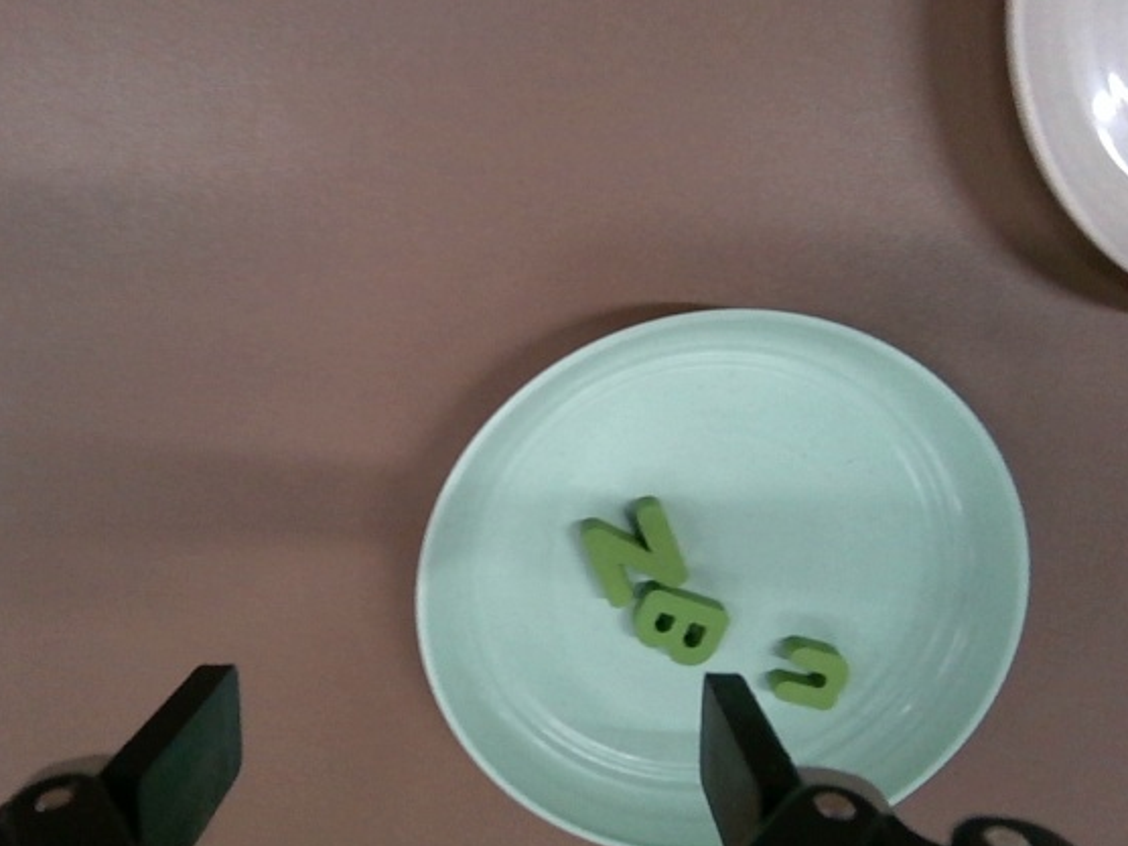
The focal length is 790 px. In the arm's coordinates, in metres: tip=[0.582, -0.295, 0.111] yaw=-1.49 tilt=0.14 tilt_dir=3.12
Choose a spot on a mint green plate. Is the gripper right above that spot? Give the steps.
Mint green plate: pixel (842, 504)
Going straight down, the gripper lands at: (494, 525)
Gap right in the picture ≈ 0.120 m
Gap up in the picture ≈ 0.003 m
Picture right, in the arm's axes = (cos(yaw), sin(yaw)) = (cos(-1.49), sin(-1.49)) = (0.081, -0.997)
Picture up, in the arm's axes = (-sin(yaw), cos(yaw)) = (0.997, 0.081)
Move = gap right × picture right + gap up × picture up = 0.120 × (0.081, -0.997) + 0.003 × (0.997, 0.081) = (0.013, -0.119) m
Target = tip + move = (0.582, -0.295) + (0.013, -0.119) = (0.595, -0.414) m
Distance to move = √(0.013² + (-0.119)²) = 0.120 m
Lined up (within 0.02 m)? 0.120 ≥ 0.02, so no
